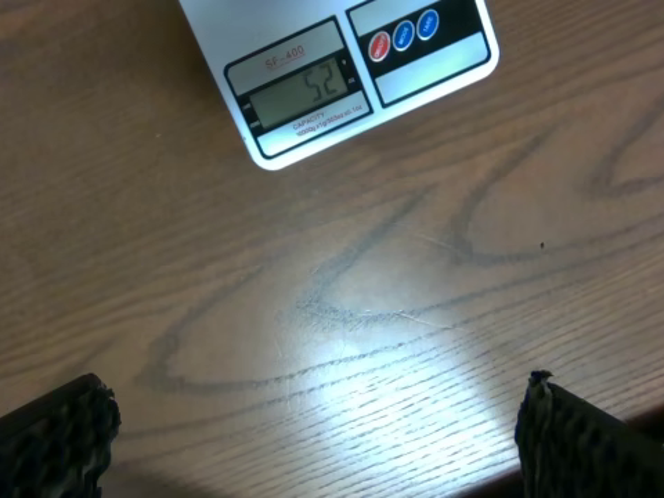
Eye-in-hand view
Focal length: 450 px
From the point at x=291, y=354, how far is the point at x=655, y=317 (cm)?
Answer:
~23.6 cm
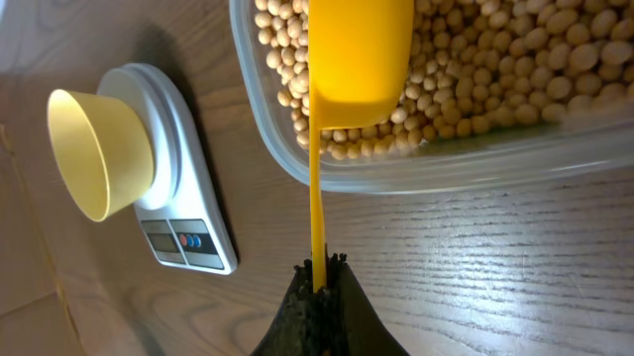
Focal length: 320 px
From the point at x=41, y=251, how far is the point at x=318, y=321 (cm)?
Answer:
~108.3 cm
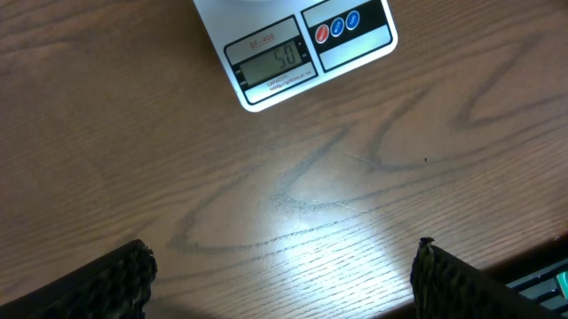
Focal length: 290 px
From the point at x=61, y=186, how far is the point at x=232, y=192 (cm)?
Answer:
~17.0 cm
